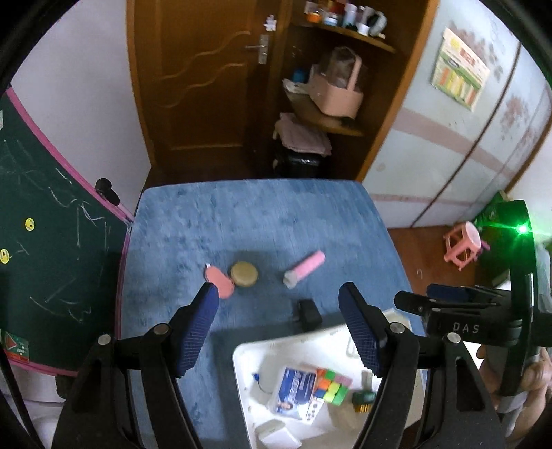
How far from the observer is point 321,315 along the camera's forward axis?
1.230 ft

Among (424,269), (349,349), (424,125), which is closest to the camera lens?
(349,349)

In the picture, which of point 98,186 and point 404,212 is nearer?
point 98,186

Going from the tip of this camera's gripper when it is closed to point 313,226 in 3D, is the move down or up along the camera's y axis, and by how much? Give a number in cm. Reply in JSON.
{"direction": "up", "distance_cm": 4.4}

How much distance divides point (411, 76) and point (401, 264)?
0.625 metres

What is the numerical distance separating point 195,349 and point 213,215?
416 millimetres

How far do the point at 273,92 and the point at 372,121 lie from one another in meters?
0.642

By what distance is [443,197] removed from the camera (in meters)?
1.143

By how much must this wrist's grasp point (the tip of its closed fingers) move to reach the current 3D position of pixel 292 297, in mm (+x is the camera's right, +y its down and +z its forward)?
(29, 91, 258)

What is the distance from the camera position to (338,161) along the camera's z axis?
39.84 inches

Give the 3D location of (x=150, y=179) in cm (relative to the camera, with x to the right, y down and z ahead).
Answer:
(-90.1, -36.8, 130.0)

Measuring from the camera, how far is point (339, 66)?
24.26 inches

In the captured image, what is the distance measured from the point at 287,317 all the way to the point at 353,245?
22.8 cm

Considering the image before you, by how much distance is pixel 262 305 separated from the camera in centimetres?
37.2

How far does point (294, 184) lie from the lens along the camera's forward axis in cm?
55.8

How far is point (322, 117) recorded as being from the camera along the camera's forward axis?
2.534 ft

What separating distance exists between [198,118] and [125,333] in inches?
48.91

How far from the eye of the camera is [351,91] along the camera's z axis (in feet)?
2.229

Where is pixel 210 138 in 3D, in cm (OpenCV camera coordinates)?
(-44.1, -61.5, 127.0)

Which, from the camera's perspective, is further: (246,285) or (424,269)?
(424,269)

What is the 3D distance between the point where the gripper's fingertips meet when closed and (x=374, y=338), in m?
0.073

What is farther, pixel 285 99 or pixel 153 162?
pixel 153 162

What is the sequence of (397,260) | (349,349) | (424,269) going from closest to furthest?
(349,349) → (397,260) → (424,269)

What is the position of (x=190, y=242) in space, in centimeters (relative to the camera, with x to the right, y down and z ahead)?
(-18.1, 2.4, 42.2)

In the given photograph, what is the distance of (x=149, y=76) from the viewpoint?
0.800 m

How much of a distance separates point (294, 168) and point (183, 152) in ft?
2.657

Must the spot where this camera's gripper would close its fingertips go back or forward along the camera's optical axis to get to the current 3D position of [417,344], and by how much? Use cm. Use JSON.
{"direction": "back", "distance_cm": 7.2}
